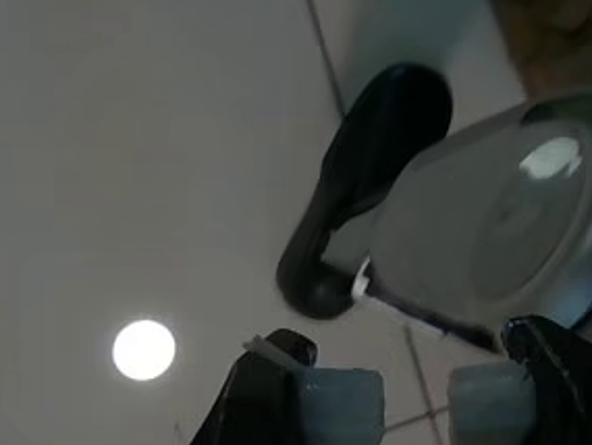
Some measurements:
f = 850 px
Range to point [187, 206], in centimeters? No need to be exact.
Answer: 61 centimeters.
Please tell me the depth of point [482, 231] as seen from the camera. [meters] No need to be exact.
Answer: Looks like 0.29 meters.
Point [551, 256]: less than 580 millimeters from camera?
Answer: Yes.
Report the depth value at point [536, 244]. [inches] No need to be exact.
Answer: Roughly 10 inches.
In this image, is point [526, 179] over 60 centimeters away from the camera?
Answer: No.
